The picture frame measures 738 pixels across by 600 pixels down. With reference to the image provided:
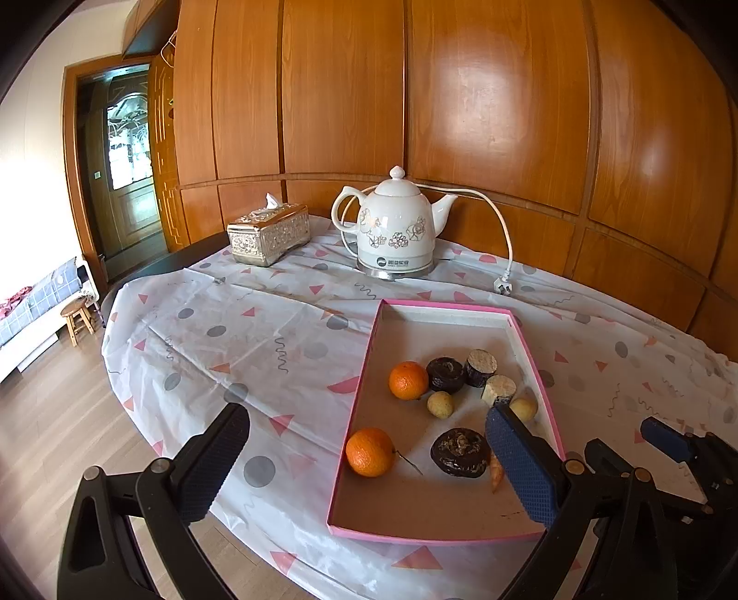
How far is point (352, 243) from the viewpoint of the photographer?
589mm

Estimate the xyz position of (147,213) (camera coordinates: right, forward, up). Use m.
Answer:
(-3.026, 2.835, 1.482)

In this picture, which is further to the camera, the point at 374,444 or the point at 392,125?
the point at 392,125

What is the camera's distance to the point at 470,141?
447 mm

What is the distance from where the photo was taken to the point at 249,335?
1.220ft

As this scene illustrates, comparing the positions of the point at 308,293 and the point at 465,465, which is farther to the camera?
the point at 308,293

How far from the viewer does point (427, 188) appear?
54.5 centimetres

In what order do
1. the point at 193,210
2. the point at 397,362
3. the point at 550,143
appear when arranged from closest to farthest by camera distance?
the point at 397,362, the point at 550,143, the point at 193,210

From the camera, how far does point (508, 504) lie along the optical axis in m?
0.17

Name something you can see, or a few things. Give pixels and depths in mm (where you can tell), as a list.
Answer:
- pink-rimmed tray (354,425)
- white floral kettle (395,231): 455 mm
- silver tissue box (268,233): 538 mm

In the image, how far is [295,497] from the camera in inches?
7.56

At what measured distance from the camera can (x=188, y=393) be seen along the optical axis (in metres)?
0.27

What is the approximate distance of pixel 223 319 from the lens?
0.41 metres

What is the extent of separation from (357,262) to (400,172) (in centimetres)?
19.7

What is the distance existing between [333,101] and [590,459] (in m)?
0.77

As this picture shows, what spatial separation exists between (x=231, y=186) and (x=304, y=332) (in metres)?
0.79

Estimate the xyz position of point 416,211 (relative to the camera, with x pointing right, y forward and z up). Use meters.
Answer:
(0.084, 0.449, 0.186)

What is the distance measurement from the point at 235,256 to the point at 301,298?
263mm
